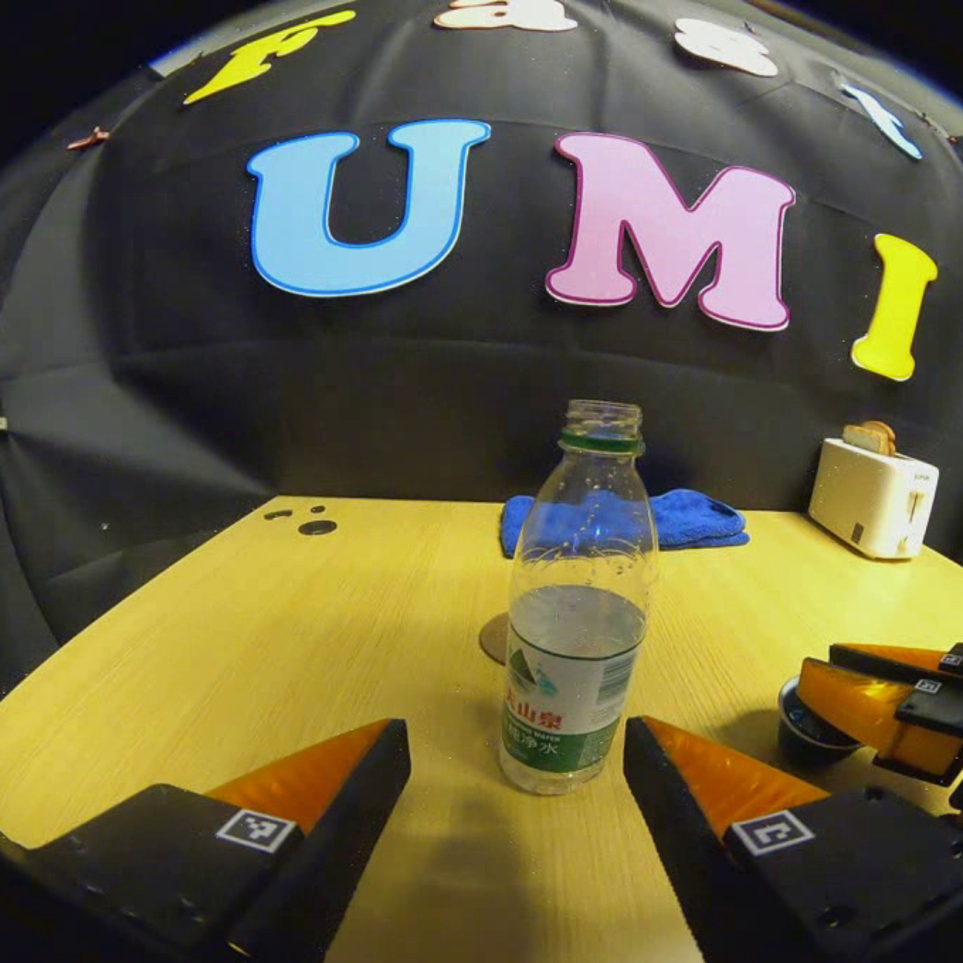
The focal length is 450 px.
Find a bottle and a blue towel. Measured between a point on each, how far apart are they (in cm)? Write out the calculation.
Bottle: pixel (586, 548), depth ≈ 16.2 cm
Blue towel: pixel (699, 522), depth ≈ 56.5 cm
Offset across the image ≈ 22.7 cm
Depth offset = 56.5 - 16.2 = 40.3 cm
Total distance = √(offset across the image² + depth offset²) = √(22.7² + 40.3²) = 46.3 cm
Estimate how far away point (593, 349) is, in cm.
54.0
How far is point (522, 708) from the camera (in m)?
0.196
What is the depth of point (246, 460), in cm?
59.4
